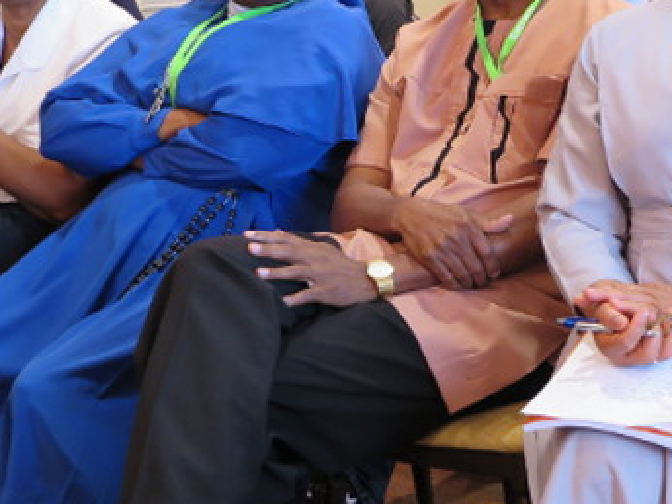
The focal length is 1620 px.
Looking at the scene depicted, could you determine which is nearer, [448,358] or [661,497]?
[661,497]

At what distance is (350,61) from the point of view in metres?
3.06

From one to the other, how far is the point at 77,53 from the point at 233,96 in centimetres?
60

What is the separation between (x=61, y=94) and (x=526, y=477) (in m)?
1.24

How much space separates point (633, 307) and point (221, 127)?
3.19ft

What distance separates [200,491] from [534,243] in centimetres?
71

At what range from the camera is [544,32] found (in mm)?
2804

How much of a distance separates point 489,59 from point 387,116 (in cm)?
23

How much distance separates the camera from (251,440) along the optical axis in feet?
8.08

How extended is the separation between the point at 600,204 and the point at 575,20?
0.43m

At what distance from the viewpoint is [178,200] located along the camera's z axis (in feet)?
9.84

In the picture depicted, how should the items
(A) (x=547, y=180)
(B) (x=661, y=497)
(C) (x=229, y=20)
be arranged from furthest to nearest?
(C) (x=229, y=20), (A) (x=547, y=180), (B) (x=661, y=497)

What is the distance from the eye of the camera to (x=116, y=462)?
2.81 meters

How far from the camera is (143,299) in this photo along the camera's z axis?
290cm

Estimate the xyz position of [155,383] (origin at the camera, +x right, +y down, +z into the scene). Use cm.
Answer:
(-27, 20, 248)

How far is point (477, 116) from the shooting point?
282cm

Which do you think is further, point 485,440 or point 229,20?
point 229,20

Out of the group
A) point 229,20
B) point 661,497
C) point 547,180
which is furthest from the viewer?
point 229,20

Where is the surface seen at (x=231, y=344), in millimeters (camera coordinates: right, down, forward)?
(-158, 141, 2500)

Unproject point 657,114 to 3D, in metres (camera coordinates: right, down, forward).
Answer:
(0.49, -0.21, 2.44)

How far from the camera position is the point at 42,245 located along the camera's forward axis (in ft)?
10.1

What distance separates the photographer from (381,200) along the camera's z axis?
2.83m

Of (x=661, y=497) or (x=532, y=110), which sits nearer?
(x=661, y=497)
